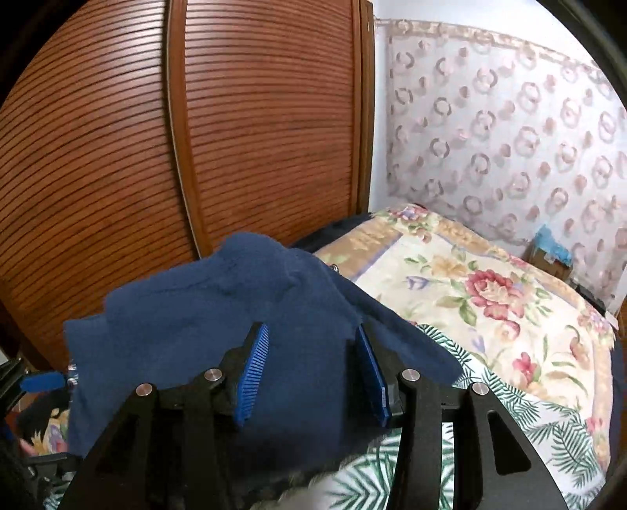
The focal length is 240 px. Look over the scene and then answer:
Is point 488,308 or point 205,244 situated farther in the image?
point 205,244

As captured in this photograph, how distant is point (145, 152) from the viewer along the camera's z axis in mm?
486

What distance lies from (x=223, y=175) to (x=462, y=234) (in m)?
0.954

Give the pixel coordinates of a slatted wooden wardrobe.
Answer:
[235,137]

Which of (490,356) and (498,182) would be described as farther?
(498,182)

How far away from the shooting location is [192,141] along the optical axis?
0.554 m

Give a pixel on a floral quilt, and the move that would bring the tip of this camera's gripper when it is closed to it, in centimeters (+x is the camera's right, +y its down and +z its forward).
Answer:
(490, 283), offset (58.2, 1.0, 54.1)

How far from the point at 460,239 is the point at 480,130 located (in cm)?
96.3

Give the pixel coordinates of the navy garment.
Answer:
[204, 314]

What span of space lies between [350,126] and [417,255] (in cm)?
61.4

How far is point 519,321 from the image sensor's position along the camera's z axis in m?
0.526

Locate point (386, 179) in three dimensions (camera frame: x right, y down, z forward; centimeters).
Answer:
(59.6, -73.2, 189.4)

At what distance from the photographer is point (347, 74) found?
77.9 cm

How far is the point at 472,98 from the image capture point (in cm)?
108.6

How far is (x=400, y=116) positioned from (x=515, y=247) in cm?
126.9

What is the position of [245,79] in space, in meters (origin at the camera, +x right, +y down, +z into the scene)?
(-0.200, -0.558, 0.554)

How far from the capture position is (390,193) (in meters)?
1.913

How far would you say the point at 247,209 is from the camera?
31.04 inches

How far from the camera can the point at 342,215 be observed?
3.803 ft

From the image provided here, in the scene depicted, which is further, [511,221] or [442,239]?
[511,221]
